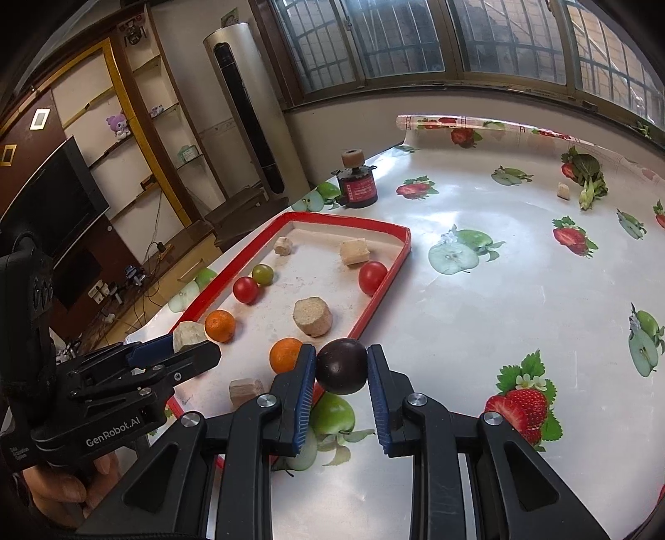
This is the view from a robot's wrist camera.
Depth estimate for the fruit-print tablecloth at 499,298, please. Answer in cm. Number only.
21.7
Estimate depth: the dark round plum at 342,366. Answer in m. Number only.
0.117
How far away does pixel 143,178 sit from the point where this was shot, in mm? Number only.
1384
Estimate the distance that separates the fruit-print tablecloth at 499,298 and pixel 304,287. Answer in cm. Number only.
21.4
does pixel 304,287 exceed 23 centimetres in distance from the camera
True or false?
True.
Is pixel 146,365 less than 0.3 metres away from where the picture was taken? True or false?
True.
